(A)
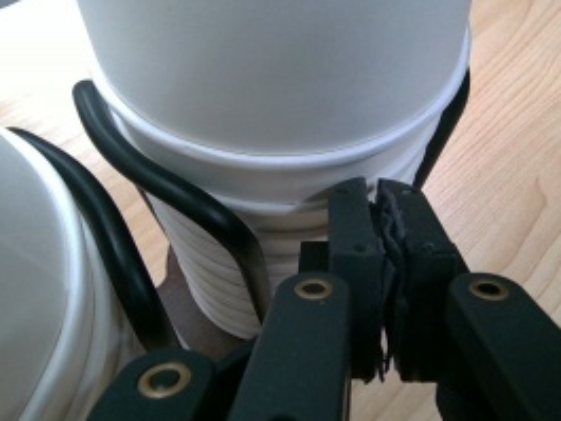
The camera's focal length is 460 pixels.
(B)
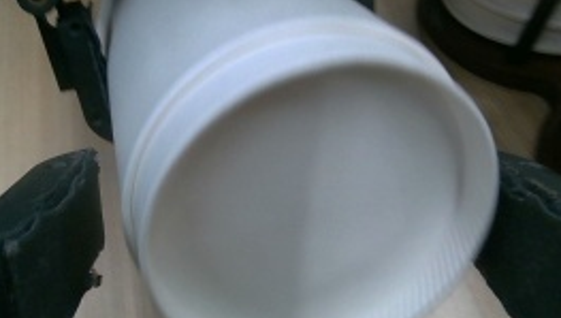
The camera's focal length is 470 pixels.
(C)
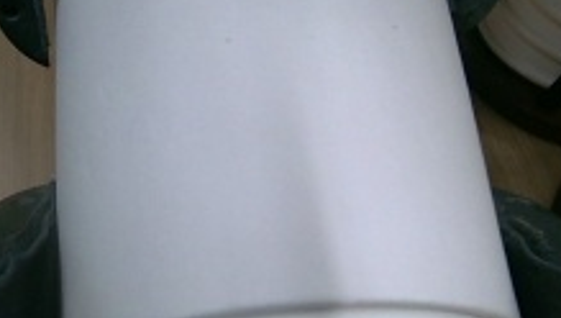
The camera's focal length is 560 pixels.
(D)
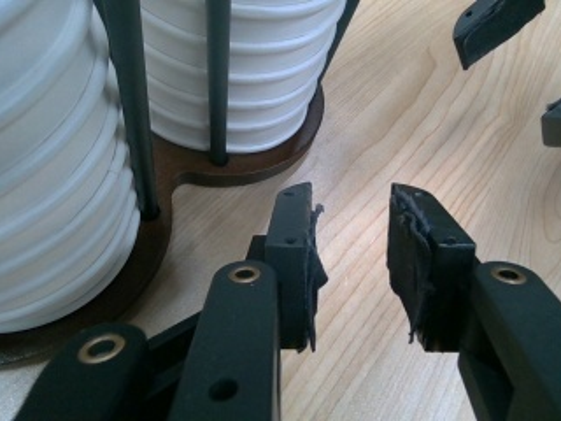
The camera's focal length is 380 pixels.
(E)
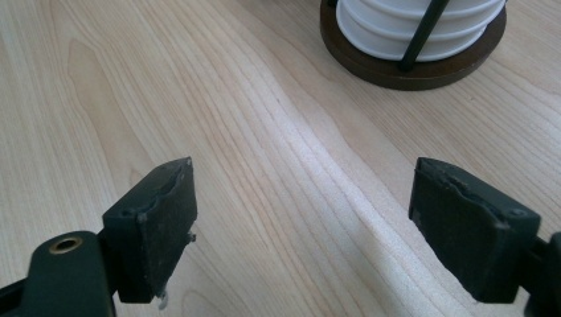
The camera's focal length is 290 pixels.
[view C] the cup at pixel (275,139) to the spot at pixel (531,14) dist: 16.8 cm.
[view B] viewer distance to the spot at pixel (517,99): 20.3 cm.
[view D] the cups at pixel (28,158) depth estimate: 7.6 cm.
